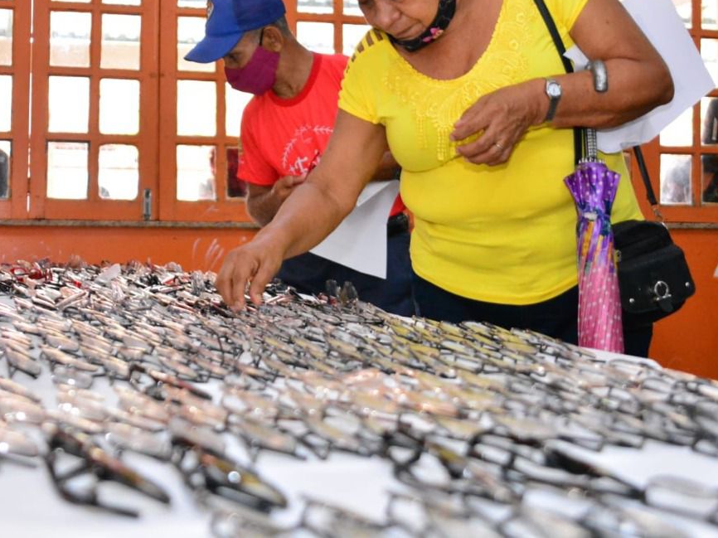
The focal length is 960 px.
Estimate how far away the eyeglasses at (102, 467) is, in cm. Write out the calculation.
Endpoints: (53, 427), (167, 504)
Real size ≈ 11.7 cm
Size in the image = sqrt((167 - 53)^2 + (504 - 427)^2) = 138 px
Distance from the camera = focal length * real size / size in the image = 960 * 11.7 / 138 = 81.4 cm
